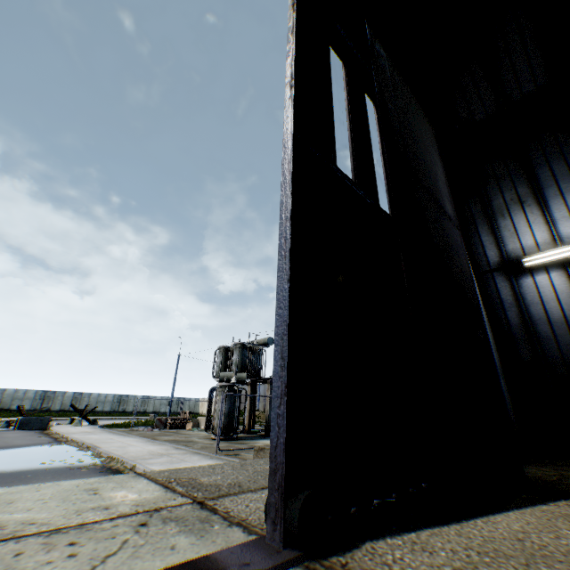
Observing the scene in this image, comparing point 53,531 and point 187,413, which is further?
point 187,413

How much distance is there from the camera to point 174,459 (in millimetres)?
9547

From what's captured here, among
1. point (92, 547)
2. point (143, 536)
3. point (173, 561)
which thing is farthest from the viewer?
point (143, 536)

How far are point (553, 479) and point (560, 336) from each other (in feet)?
18.4

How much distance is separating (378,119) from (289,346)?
5193 millimetres

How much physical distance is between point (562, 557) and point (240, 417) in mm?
36058

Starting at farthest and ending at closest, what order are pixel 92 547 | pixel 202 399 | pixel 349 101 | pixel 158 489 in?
pixel 202 399
pixel 349 101
pixel 158 489
pixel 92 547

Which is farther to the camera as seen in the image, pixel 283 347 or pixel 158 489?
pixel 158 489

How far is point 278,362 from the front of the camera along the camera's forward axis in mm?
3035

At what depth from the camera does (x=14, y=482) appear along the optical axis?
23.0 ft

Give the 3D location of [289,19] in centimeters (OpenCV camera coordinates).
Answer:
(10, -538, 577)

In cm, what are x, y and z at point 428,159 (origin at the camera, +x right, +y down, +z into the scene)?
(407, -354, 807)

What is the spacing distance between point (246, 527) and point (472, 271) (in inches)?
436

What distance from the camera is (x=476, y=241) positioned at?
1109 cm

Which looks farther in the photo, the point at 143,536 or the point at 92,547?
the point at 143,536

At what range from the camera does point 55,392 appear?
4572cm

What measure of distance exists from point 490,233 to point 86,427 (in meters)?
28.5

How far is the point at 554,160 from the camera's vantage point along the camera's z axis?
31.8 ft

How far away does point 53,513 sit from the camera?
3117 millimetres

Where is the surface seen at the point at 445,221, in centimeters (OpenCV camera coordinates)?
(419, -166, 743)

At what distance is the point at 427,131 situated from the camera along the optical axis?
360 inches

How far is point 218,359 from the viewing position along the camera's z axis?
81.5 ft

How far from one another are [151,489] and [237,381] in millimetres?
15710
